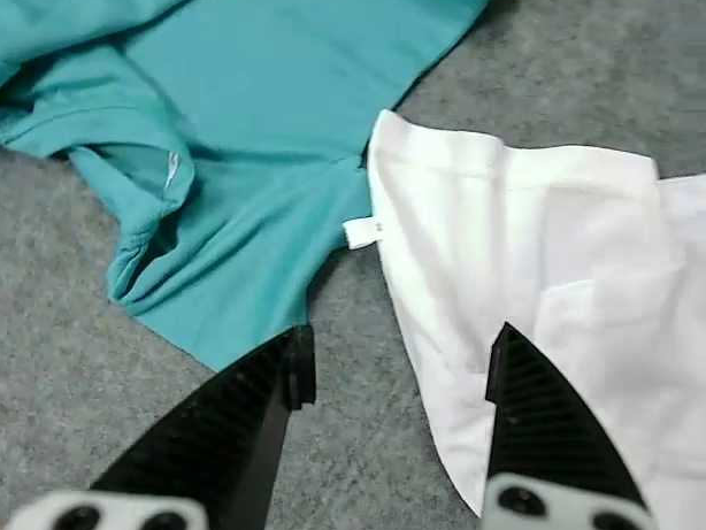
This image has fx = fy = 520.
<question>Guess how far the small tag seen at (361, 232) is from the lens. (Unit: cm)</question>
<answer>Roughly 25.9 cm from the viewpoint.</answer>
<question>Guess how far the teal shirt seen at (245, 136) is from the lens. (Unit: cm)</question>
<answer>Roughly 26.1 cm from the viewpoint.</answer>
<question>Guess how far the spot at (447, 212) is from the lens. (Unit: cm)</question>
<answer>Roughly 25.9 cm from the viewpoint.</answer>
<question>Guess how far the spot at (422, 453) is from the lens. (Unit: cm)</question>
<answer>Roughly 25.8 cm from the viewpoint.</answer>
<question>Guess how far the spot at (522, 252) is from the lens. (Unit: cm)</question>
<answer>Roughly 25.6 cm from the viewpoint.</answer>
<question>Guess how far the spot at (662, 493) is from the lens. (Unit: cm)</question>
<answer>Roughly 25.1 cm from the viewpoint.</answer>
